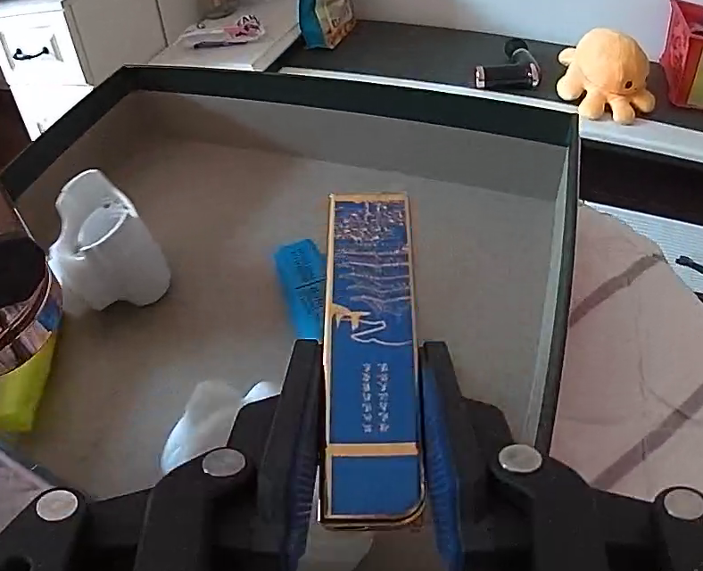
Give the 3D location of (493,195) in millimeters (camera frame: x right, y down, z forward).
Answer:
(76, -47, 285)

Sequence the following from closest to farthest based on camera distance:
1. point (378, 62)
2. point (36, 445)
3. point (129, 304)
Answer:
point (36, 445), point (129, 304), point (378, 62)

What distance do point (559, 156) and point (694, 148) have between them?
0.76 m

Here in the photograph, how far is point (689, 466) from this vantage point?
177mm

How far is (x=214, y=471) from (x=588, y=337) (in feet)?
0.63

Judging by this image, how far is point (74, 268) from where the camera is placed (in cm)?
21.5

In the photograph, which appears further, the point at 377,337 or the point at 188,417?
the point at 188,417

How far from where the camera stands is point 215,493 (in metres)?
0.07

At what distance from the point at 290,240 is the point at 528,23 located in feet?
3.52

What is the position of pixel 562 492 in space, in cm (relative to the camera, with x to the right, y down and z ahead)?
(3.0, 3.1, 7.1)

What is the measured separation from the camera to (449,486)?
0.259ft

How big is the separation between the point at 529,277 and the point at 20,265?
209 mm

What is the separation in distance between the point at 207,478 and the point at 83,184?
201mm

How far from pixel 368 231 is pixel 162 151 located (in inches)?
9.85

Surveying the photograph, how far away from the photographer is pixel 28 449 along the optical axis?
7.88 inches

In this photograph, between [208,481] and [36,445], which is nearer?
[208,481]

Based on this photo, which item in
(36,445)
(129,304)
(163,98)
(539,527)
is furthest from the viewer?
(163,98)

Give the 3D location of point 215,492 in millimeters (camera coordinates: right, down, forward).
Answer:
(-19, 30, 73)

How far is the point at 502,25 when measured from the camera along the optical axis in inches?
43.78

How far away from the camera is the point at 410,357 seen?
109 millimetres

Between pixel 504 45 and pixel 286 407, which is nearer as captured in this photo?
pixel 286 407

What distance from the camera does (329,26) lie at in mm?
1086

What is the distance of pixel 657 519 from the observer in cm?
6.5
